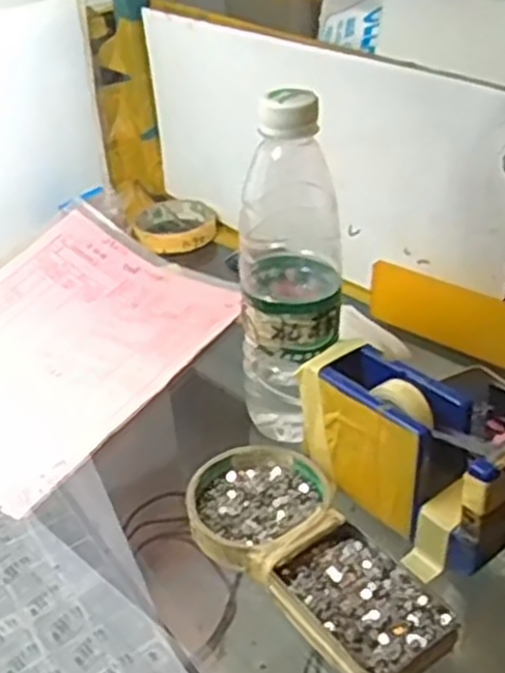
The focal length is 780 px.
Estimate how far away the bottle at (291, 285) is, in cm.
48.5
